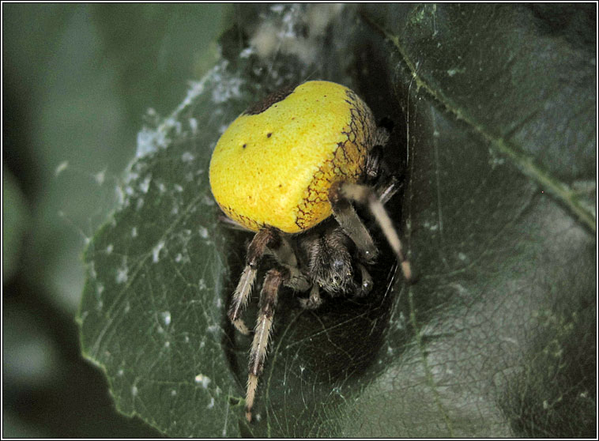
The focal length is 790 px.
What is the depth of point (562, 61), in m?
0.036
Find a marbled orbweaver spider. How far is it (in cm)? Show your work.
Pixel: (299, 195)
Edge pixels: (250, 420), (316, 81)
Size in pixels = sqrt((316 - 250)^2 + (420 - 81)^2) = 345 px
True size ≈ 1.9 cm
Distance = focal length * true size / size in pixels = 790 * 1.9 / 345 = 4.4 cm
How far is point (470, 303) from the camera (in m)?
0.038
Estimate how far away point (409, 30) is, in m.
0.042
